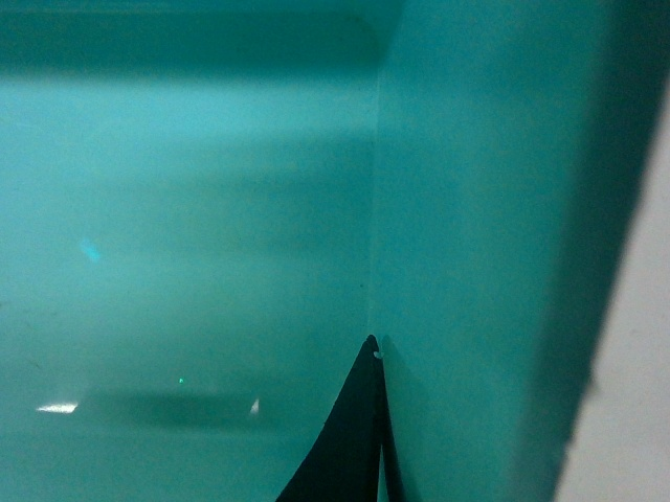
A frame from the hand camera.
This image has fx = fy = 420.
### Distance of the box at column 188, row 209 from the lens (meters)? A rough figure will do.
The depth is 0.13 meters.

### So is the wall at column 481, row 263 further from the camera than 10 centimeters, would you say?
No.

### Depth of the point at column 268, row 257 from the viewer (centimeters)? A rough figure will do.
Approximately 13 centimeters.

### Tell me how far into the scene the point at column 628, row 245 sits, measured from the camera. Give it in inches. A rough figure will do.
About 5 inches from the camera.

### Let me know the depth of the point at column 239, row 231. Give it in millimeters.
It's about 133 millimeters away.

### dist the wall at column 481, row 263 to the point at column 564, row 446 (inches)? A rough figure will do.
Just about 4 inches.

